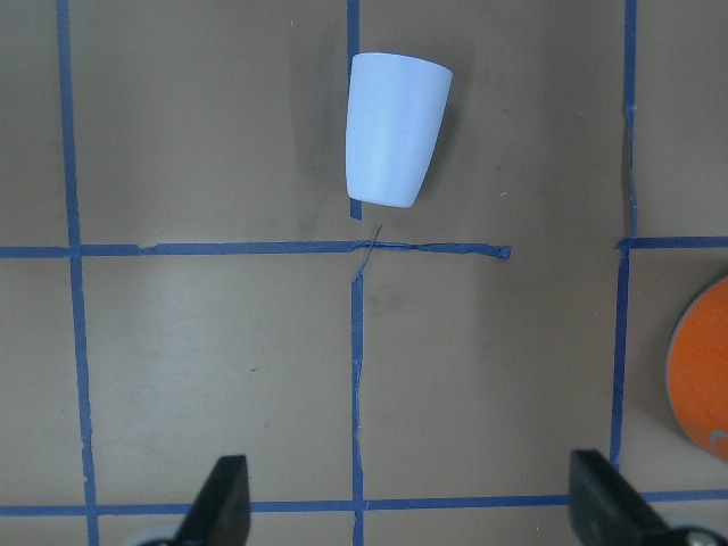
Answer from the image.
the cup at (x=398, y=91) distance from viewpoint (centimeters) = 38.5
longest side of the cup at (x=398, y=91) (centimeters) = 10.7
estimated width of the cup at (x=398, y=91) (centimeters) = 6.9
